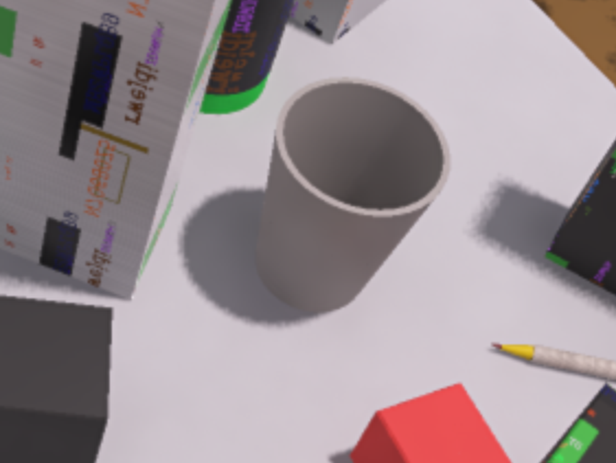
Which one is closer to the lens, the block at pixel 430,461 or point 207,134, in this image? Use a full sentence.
Out of the block at pixel 430,461 and point 207,134, closest to the camera is the block at pixel 430,461.
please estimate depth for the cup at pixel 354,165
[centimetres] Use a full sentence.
The photo places the cup at pixel 354,165 at a depth of 67.1 centimeters.
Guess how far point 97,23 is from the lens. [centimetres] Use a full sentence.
As far as I can tell, point 97,23 is 52.4 centimeters from the camera.
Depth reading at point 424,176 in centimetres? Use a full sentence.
Point 424,176 is at a depth of 64.0 centimeters.
